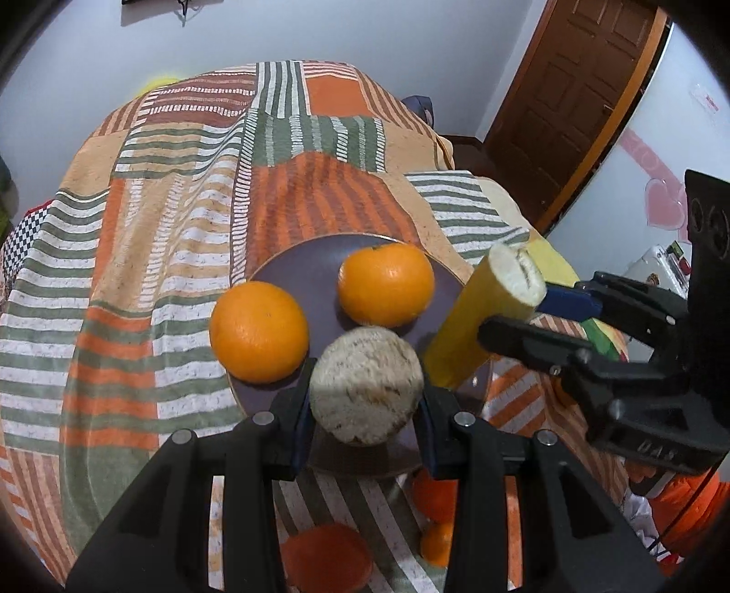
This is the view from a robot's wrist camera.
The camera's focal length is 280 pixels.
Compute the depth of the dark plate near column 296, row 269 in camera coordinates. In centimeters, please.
It's roughly 21.8 centimeters from the lens.

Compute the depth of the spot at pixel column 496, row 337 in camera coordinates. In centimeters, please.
It's roughly 11.0 centimeters from the lens.

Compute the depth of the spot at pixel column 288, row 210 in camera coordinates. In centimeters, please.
It's roughly 26.1 centimeters from the lens.

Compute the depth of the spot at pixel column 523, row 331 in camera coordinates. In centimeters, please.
It's roughly 10.1 centimeters from the lens.

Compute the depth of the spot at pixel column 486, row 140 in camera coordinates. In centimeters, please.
It's roughly 182.2 centimeters from the lens.

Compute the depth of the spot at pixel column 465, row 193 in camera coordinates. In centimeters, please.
It's roughly 35.0 centimeters from the lens.

